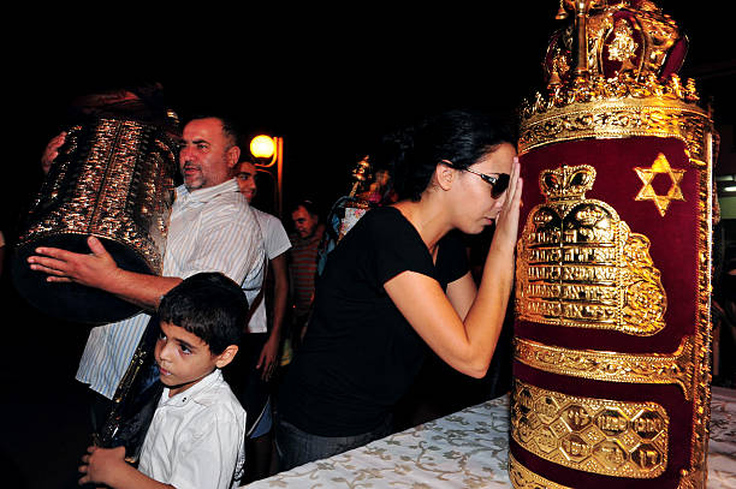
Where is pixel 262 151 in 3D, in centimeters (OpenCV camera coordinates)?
(-149, -132, 668)

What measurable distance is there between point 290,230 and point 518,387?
9.31 m

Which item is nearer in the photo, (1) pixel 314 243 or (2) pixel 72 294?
(2) pixel 72 294

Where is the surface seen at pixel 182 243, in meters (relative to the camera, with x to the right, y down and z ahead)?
(-0.62, 0.00, 1.57)

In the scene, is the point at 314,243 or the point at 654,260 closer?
the point at 654,260

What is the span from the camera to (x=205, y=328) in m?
1.15

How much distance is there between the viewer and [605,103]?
635mm

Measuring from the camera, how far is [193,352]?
45.0 inches

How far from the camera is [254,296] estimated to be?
199 centimetres

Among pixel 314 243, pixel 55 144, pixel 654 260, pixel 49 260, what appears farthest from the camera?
pixel 314 243

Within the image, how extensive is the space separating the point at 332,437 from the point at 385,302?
0.38 meters

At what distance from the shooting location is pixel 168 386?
1164 mm

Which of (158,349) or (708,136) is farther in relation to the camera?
(158,349)

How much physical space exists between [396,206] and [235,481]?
82 centimetres

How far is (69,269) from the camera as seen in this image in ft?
3.55

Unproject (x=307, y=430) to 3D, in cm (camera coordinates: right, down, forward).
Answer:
(-16, 49, 125)

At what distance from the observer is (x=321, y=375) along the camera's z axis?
124 cm

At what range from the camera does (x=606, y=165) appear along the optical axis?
2.08 ft

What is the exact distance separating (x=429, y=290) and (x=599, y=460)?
46 centimetres

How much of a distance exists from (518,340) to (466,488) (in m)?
0.26

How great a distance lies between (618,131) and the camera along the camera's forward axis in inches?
24.9

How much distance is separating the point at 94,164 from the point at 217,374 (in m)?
0.57

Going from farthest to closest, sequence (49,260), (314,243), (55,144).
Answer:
(314,243)
(55,144)
(49,260)
